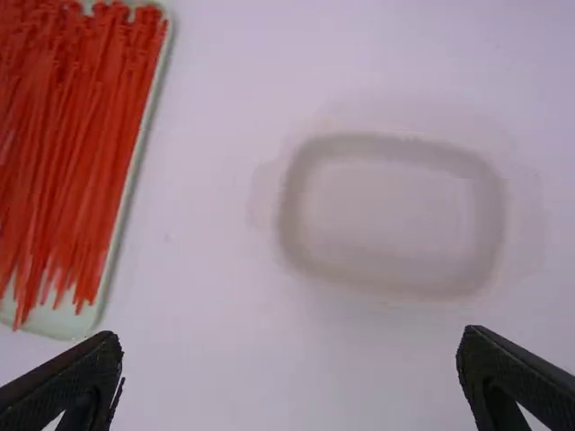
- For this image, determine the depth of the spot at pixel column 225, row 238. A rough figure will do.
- Looking through the camera, the spot at pixel column 225, row 238 is about 14 inches away.
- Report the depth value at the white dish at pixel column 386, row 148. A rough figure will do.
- Looking through the camera, the white dish at pixel column 386, row 148 is about 13 inches away.
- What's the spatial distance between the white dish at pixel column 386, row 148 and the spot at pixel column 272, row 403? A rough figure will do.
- The spot at pixel column 272, row 403 lies at a distance from the white dish at pixel column 386, row 148 of about 10 inches.
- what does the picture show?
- a pale tray full of thin red strips that look like cable ties sits next to an empty whitish container on a white surface, with two black gripper fingers at the bottom corners.
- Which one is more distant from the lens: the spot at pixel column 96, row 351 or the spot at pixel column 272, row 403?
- Of the spot at pixel column 96, row 351 and the spot at pixel column 272, row 403, the one farther from the camera is the spot at pixel column 272, row 403.
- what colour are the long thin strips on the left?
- red, slightly orange
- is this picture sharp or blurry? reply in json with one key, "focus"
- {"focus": "blurry"}
